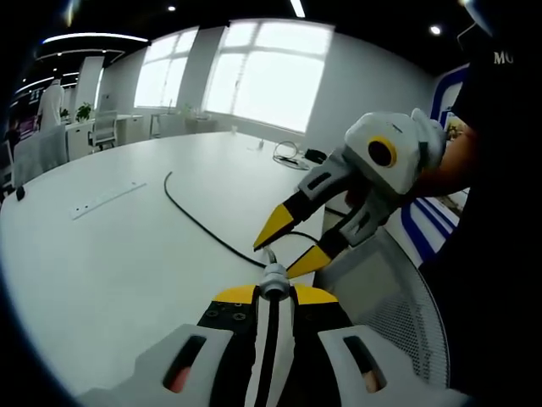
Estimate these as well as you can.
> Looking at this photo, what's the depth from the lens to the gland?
About 11.4 centimetres
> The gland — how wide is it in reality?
About 2.0 centimetres
